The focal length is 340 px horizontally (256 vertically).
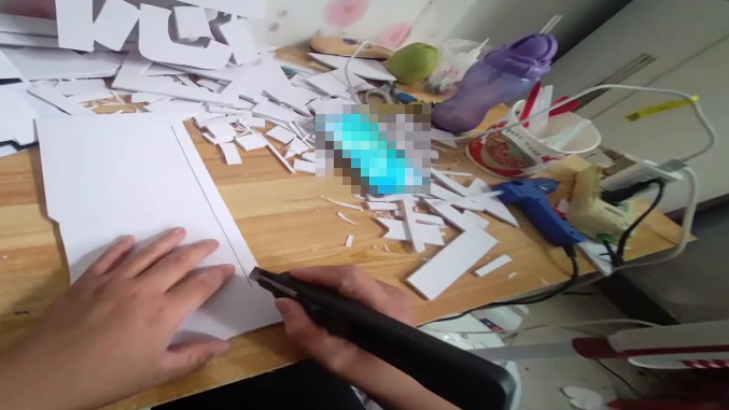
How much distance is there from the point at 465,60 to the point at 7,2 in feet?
2.262

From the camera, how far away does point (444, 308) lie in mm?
338

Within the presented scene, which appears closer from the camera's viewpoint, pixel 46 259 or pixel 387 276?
pixel 46 259

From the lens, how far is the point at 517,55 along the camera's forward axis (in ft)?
1.500

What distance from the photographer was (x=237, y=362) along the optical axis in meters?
0.228

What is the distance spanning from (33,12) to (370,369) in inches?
23.60

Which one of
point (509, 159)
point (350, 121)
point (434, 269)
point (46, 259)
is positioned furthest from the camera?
point (509, 159)

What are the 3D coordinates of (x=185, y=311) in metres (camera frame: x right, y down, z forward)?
(-0.110, 0.091, 0.196)

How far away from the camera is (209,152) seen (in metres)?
0.333

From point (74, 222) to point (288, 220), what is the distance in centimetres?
18.8

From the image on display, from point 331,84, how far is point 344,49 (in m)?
0.149

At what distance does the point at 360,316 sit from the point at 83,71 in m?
0.464

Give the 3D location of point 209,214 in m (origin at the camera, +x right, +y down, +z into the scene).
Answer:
(-0.138, 0.013, 0.282)

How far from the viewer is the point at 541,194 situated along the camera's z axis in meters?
0.491

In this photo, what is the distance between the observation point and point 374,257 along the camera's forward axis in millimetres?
342

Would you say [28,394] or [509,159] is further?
[509,159]

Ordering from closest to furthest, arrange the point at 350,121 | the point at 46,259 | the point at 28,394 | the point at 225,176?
the point at 28,394 → the point at 46,259 → the point at 225,176 → the point at 350,121

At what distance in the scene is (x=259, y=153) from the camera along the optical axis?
1.199 ft

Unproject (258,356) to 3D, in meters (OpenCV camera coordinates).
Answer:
(-0.074, 0.142, 0.239)

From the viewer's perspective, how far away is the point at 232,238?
27.8 cm

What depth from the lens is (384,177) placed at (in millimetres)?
391

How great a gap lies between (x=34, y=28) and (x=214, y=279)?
465mm
